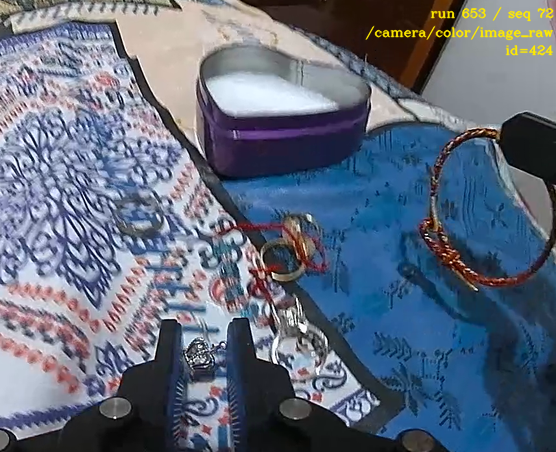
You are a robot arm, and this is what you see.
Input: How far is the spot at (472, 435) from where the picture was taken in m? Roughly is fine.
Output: approx. 0.13 m
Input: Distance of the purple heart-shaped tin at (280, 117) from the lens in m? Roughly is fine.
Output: approx. 0.18 m
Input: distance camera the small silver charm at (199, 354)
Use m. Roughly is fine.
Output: approx. 0.13 m
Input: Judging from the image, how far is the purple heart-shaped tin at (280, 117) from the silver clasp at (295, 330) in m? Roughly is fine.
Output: approx. 0.09 m
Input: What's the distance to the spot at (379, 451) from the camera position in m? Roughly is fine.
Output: approx. 0.07 m
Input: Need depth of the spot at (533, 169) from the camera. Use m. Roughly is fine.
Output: approx. 0.12 m
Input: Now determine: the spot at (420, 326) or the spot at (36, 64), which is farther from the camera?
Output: the spot at (36, 64)
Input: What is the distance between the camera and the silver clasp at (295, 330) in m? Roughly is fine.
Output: approx. 0.15 m
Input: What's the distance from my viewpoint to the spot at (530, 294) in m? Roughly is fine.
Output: approx. 0.19 m
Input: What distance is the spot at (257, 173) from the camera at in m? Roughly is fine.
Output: approx. 0.19 m
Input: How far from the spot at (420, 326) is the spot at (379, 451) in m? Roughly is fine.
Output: approx. 0.10 m
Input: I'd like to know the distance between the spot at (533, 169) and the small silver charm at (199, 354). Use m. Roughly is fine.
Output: approx. 0.13 m
